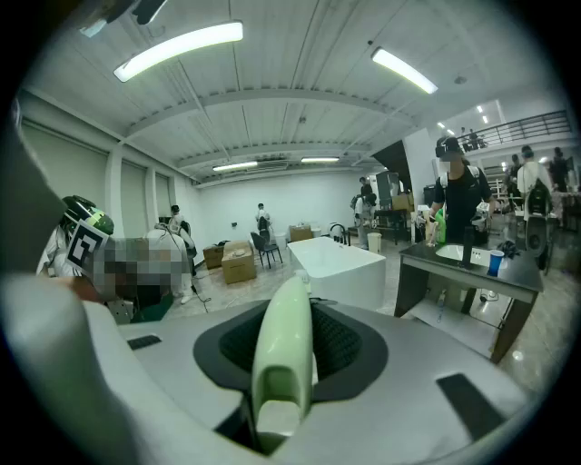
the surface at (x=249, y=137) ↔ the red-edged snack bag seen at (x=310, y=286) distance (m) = Not found
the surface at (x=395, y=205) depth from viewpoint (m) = 3.20
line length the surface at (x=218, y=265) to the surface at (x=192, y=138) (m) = 3.05
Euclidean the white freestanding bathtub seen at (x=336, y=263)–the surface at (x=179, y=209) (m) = 3.51
